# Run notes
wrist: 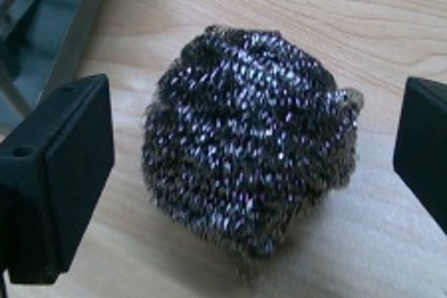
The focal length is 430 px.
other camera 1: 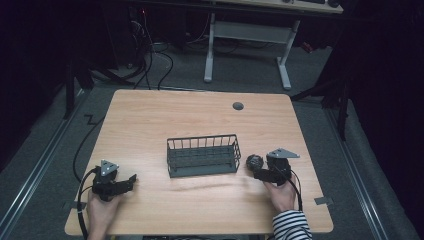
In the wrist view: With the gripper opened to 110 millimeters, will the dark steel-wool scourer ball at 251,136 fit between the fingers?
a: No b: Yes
b: Yes
